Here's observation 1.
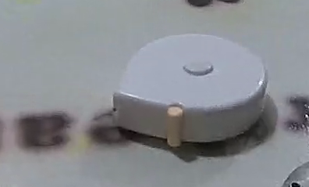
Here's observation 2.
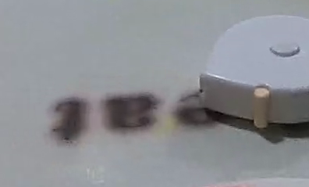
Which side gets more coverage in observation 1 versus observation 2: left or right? Right
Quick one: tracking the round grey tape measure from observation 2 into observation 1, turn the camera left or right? Left
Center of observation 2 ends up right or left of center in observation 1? Left
